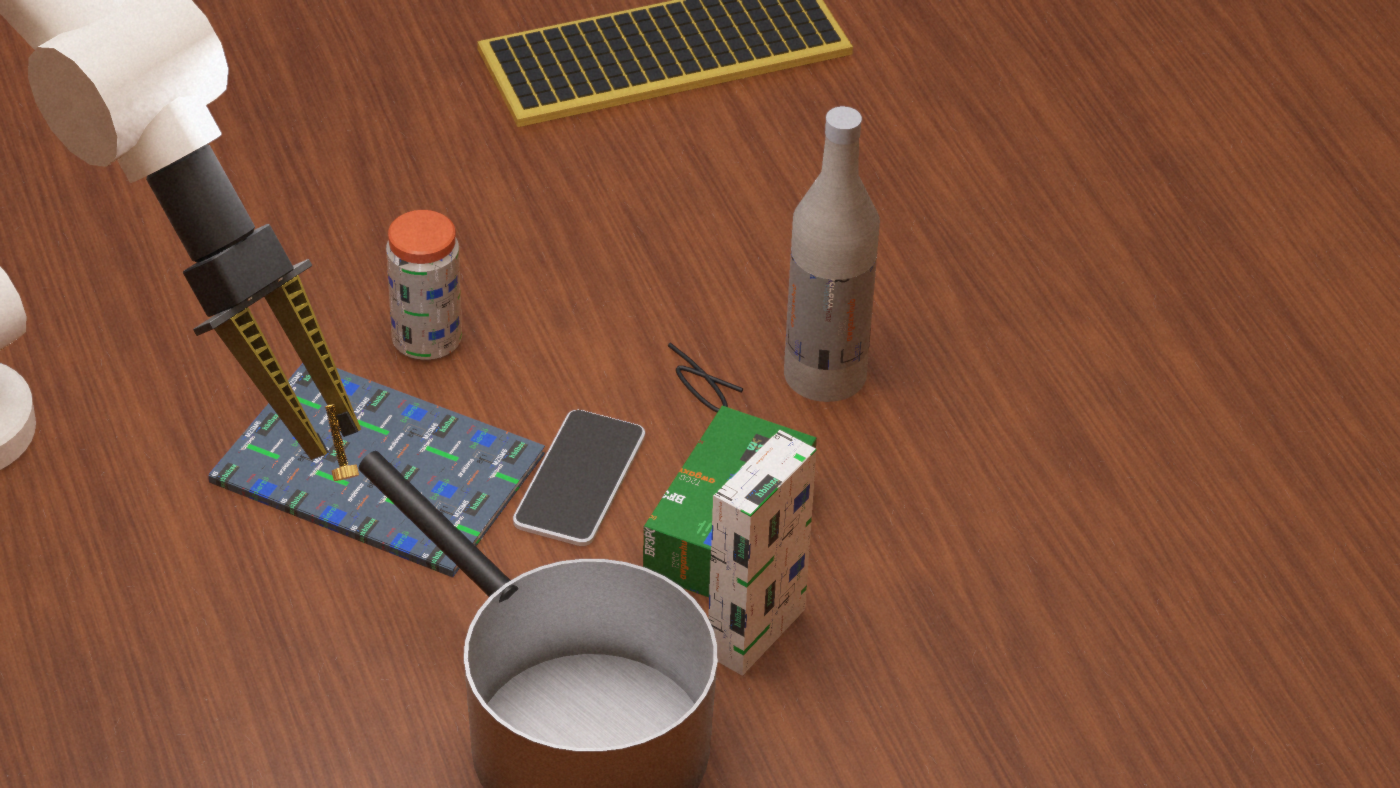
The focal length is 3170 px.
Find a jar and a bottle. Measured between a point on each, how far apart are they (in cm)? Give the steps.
Jar: at (424, 285), depth ≈ 282.4 cm
Bottle: at (832, 272), depth ≈ 276.0 cm
Difference across the image ≈ 36.1 cm
Depth difference = 282.4 − 276.0 = 6.4 cm
Distance = √(difference across the image² + depth difference²) = √(36.1² + 6.4²) = 36.7 cm
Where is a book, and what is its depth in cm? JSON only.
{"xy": [410, 439], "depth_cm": 280.9}
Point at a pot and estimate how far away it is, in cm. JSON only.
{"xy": [576, 666], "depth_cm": 263.4}
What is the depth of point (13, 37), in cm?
321.7
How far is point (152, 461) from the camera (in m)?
2.80
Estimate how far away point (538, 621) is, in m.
2.60
